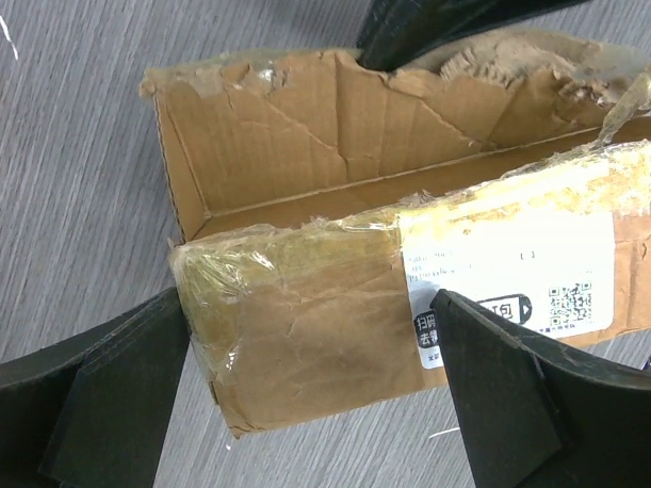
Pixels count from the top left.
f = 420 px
- excess range of the spot at column 98, row 253 relative to the spot at column 212, row 286: 6.6 cm.
- the spot at column 45, row 133 z-depth: 18.4 cm.
- the spot at column 609, row 408 camera range: 6.2 cm.
